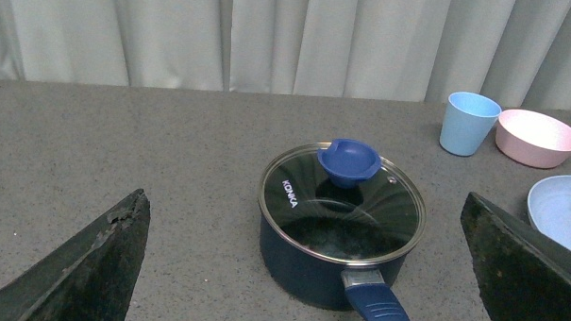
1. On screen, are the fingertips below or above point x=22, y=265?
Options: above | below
above
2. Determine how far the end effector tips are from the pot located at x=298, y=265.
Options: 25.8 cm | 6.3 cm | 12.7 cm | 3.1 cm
25.8 cm
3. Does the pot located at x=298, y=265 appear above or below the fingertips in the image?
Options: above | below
below
